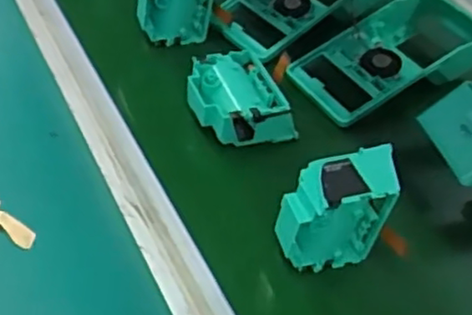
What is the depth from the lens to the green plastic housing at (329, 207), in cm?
42.4
